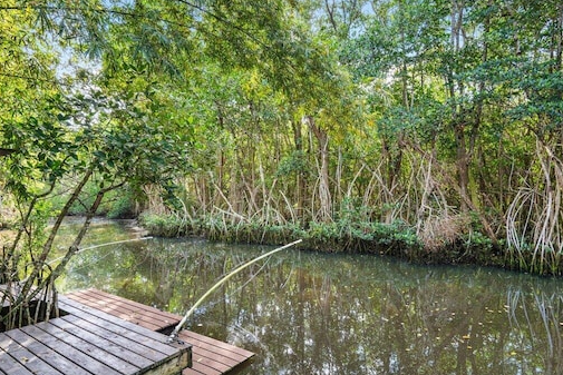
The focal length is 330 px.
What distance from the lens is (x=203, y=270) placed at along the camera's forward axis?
6.52 metres

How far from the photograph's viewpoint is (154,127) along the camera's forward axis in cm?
253

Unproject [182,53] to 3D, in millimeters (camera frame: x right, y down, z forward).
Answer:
(-1045, -1409, 3540)

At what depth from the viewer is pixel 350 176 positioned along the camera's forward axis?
9094 mm

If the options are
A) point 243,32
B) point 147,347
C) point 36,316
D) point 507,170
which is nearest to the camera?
point 147,347

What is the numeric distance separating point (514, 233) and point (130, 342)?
20.3 feet

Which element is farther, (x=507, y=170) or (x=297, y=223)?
(x=297, y=223)

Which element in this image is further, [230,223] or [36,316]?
[230,223]

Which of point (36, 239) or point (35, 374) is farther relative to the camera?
point (36, 239)

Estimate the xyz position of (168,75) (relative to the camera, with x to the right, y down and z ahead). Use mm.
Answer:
(-1004, -1004, 2995)

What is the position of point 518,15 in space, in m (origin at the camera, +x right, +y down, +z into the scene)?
(3.65, -2.65, 5.09)

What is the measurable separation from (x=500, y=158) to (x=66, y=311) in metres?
7.51

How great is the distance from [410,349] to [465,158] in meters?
4.65

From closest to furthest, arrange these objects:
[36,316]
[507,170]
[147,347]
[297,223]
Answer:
[147,347], [36,316], [507,170], [297,223]

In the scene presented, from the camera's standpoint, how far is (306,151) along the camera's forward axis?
915cm

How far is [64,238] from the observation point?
1041 cm

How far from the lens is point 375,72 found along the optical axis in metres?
6.41

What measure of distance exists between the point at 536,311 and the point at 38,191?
585 centimetres

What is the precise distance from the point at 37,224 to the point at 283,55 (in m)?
3.28

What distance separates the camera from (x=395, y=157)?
7930 millimetres

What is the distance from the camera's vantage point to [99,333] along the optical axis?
2403 mm

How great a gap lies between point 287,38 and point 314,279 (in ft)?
12.6

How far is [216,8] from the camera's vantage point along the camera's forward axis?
3.32 m
